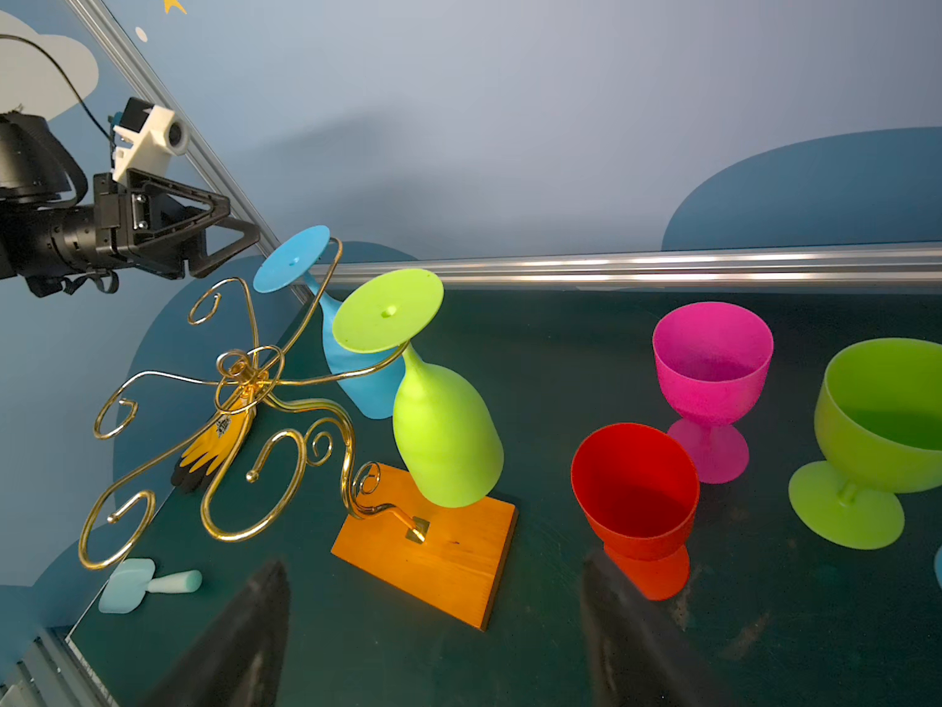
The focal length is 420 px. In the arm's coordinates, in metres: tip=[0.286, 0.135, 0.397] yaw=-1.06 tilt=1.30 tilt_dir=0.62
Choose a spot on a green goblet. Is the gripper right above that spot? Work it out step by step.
Green goblet: at (914, 411)
Where the gripper would land: below the image
Gap right in the image ≈ 0.276 m
Gap up in the image ≈ 0.145 m
Image right, in the arm's axes = (cos(yaw), sin(yaw)) = (cos(-1.06), sin(-1.06)) = (0.489, -0.872)
Image up, in the arm's axes = (-sin(yaw), cos(yaw)) = (0.872, 0.489)
Move = gap right × image right + gap up × image up = 0.276 × (0.489, -0.872) + 0.145 × (0.872, 0.489) = (0.261, -0.170) m
Goal = tip + move = (0.286, 0.135) + (0.261, -0.170) = (0.547, -0.035) m
Distance to move = √(0.261² + (-0.170)²) = 0.311 m
Lined up (within 0.02 m)? 0.311 ≥ 0.02, so no
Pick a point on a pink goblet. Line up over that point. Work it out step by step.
Pink goblet: at (712, 341)
Where the gripper would land: below the image
Gap right in the image ≈ 0.185 m
Gap up in the image ≈ 0.239 m
Image right, in the arm's axes = (cos(yaw), sin(yaw)) = (cos(-1.06), sin(-1.06)) = (0.489, -0.872)
Image up, in the arm's axes = (-sin(yaw), cos(yaw)) = (0.872, 0.489)
Move = gap right × image right + gap up × image up = 0.185 × (0.489, -0.872) + 0.239 × (0.872, 0.489) = (0.299, -0.044) m
Goal = tip + move = (0.286, 0.135) + (0.299, -0.044) = (0.585, 0.091) m
Distance to move = √(0.299² + (-0.044)²) = 0.302 m
Lined up to begin with (within 0.02 m)? 0.302 ≥ 0.02, so no
